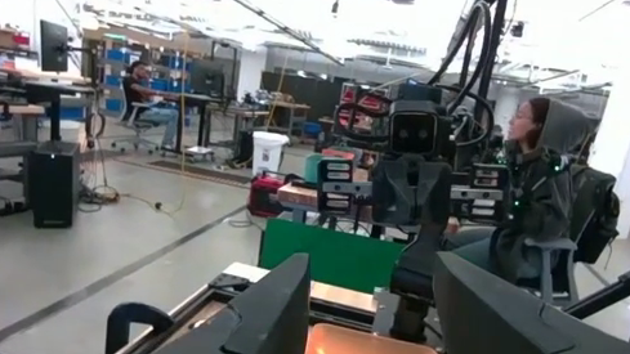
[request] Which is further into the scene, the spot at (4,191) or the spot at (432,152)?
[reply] The spot at (4,191).
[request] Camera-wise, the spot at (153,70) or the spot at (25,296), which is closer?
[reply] The spot at (25,296).
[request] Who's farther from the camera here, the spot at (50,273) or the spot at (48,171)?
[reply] The spot at (48,171).
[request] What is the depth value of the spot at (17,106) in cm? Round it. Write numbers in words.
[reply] Three hundred forty-six centimetres.
